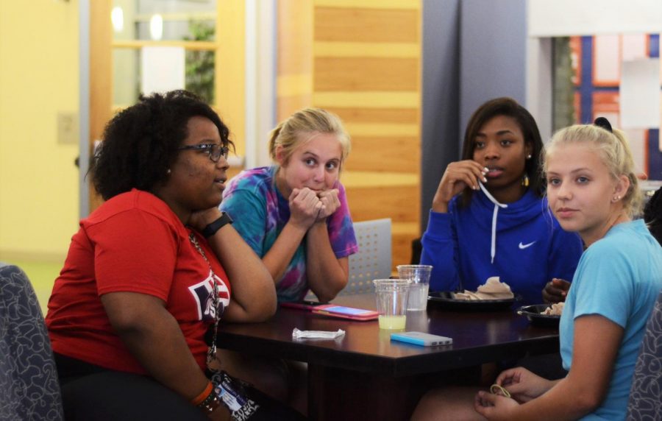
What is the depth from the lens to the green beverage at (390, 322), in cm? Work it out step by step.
Opposite edges: (378, 322), (406, 322)
Actual size across the line of sight: about 6.1 cm
Size in pixels = 406 - 378 = 28 px
Focal length: about 1540 px
Depth = focal length * actual size / size in pixels = 1540 * 6.1 / 28 = 335.5 cm
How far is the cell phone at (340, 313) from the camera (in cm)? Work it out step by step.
Opposite edges: (312, 307), (378, 317)
Actual size across the line of sight: about 15.9 cm
Size in pixels = sqrt((378 - 312)^2 + (317 - 307)^2) = 67 px
Depth = focal length * actual size / size in pixels = 1540 * 15.9 / 67 = 365.5 cm
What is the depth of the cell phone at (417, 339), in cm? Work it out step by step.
Opposite edges: (390, 334), (451, 344)
Actual size across the line of sight: about 12.3 cm
Size in pixels = sqrt((451 - 390)^2 + (344 - 334)^2) = 62 px
Depth = focal length * actual size / size in pixels = 1540 * 12.3 / 62 = 305.5 cm
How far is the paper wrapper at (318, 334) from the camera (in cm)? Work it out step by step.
Opposite edges: (291, 333), (344, 335)
Actual size across the line of sight: about 10.9 cm
Size in pixels = sqrt((344 - 291)^2 + (335 - 333)^2) = 53 px
Depth = focal length * actual size / size in pixels = 1540 * 10.9 / 53 = 316.7 cm
